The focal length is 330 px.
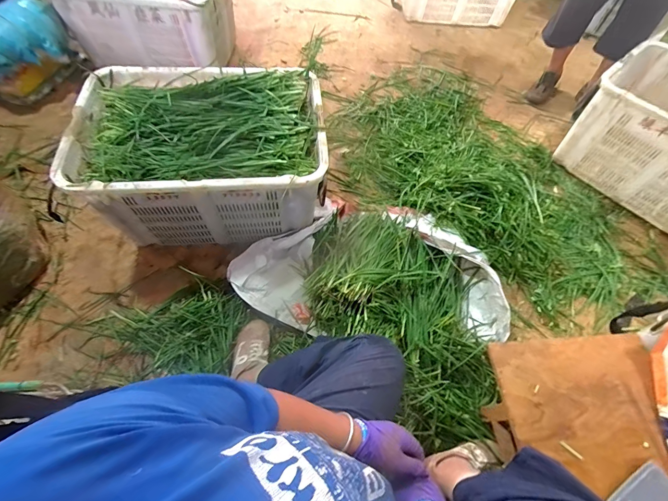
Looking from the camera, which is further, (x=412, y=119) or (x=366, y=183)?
(x=412, y=119)

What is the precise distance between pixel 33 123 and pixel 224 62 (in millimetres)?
839

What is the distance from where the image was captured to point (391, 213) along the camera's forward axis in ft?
3.924

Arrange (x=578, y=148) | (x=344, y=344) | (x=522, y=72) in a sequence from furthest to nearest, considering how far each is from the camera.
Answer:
(x=522, y=72)
(x=578, y=148)
(x=344, y=344)

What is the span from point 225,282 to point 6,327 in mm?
654

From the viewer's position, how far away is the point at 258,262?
1.021 metres

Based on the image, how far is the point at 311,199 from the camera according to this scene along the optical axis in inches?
37.64

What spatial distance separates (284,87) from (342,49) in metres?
0.949

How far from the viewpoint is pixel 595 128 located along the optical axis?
1242mm

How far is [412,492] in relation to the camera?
0.487 m

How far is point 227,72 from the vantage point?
98.3cm

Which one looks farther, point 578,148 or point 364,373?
point 578,148

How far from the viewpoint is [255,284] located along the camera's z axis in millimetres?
997

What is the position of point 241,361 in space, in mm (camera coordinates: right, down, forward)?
(-249, 299, 873)

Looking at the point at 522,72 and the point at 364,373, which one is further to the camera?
the point at 522,72

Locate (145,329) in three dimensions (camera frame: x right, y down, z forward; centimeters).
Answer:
(-55.8, 23.3, 95.9)

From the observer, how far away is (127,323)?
97.3 centimetres

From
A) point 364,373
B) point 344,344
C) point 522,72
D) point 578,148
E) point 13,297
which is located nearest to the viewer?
point 364,373

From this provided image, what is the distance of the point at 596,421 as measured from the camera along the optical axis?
2.215 feet

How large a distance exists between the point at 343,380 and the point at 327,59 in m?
1.648

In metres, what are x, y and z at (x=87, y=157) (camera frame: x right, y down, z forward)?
(-0.628, -0.237, 0.824)

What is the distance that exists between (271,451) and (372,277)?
0.688 m

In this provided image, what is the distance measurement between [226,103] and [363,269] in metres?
0.640
